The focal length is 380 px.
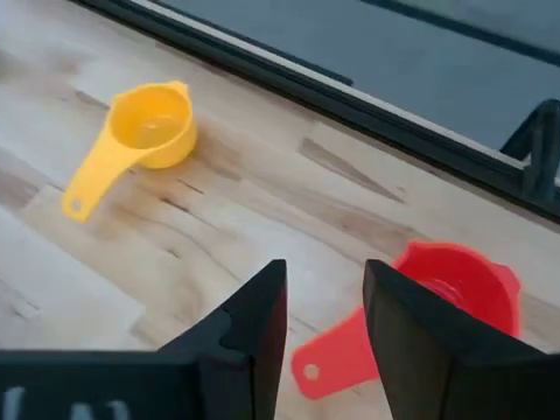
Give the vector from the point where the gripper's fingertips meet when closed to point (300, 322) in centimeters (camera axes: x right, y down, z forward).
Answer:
(0.2, 6.4, 17.4)

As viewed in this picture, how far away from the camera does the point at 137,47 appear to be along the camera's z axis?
424mm

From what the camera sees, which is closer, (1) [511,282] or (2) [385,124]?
(1) [511,282]

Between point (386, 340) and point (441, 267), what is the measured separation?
7.82 inches

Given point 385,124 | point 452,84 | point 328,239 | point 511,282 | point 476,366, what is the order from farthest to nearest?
point 452,84
point 385,124
point 328,239
point 511,282
point 476,366

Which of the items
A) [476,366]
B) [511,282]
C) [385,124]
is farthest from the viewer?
[385,124]

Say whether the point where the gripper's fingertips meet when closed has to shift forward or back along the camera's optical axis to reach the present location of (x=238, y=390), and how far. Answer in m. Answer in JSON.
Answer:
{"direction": "back", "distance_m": 0.058}

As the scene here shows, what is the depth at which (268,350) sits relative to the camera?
0.072 m

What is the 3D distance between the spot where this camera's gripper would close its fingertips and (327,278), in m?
0.193

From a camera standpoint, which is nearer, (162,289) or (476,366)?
(476,366)

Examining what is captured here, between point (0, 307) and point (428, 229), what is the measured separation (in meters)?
0.346

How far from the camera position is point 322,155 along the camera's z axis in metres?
0.349

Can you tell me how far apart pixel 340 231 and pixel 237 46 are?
0.228 meters

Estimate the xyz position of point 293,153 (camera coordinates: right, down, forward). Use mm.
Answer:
(13, -52, 351)

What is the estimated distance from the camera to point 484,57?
1316mm

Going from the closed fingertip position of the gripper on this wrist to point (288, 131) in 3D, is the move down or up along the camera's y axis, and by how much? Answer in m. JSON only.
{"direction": "up", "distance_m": 0.094}

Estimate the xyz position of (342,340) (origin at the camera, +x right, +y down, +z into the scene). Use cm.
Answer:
(3.5, 7.3, 21.2)

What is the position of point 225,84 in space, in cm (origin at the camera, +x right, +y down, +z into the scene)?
(-5.5, -12.9, 39.3)

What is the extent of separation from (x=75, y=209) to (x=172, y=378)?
0.308m

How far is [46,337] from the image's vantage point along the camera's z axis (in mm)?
285

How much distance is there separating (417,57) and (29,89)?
1229 millimetres

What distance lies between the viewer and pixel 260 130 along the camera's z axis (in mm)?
364

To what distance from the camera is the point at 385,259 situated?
302 millimetres

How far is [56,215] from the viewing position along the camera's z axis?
1.087 ft

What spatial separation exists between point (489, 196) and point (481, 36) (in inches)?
55.33

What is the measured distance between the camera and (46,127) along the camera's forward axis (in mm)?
376

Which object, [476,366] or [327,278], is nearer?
[476,366]
